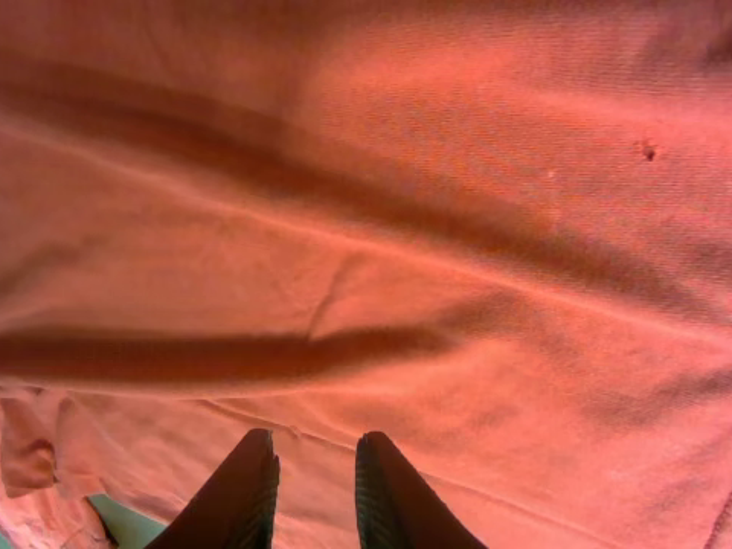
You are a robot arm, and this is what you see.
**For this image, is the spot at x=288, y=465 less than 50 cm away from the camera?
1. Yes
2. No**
1. Yes

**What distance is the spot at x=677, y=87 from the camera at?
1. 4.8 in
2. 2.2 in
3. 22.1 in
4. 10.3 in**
1. 4.8 in

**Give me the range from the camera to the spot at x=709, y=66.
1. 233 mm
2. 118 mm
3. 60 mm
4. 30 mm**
2. 118 mm

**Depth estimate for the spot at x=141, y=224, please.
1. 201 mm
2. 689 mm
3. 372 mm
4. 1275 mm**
1. 201 mm

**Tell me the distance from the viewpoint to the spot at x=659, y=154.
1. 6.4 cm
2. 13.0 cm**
2. 13.0 cm

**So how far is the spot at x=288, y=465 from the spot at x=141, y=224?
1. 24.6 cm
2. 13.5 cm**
2. 13.5 cm

